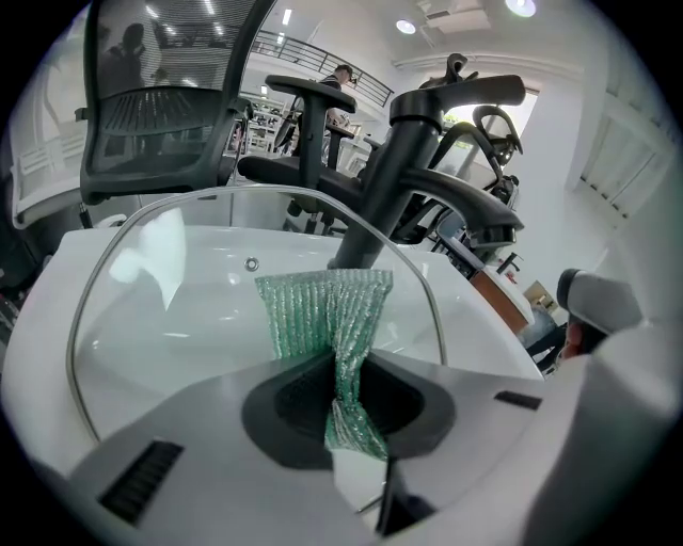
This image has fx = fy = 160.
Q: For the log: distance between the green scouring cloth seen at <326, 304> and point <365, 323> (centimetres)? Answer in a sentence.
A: As the crow flies, the green scouring cloth seen at <326, 304> to point <365, 323> is 2.7 cm.
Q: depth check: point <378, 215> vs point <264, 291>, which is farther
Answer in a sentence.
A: Between point <378, 215> and point <264, 291>, the greater distance from the camera belongs to point <378, 215>.
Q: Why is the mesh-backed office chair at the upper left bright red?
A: It isn't red; the mesh-backed chair is black.
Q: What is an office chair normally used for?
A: It is normally used for sitting on while working at a desk.
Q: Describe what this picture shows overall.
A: A fisheye view of a bright indoor workspace shows a gripper holding a shiny green ribbed material over a white basin, with black office chairs and a railing in the background.
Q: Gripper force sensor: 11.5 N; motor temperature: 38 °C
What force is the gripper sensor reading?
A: 11.5 N
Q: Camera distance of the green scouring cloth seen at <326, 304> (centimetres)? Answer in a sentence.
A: The image puts the green scouring cloth seen at <326, 304> at a depth of 9.8 cm.
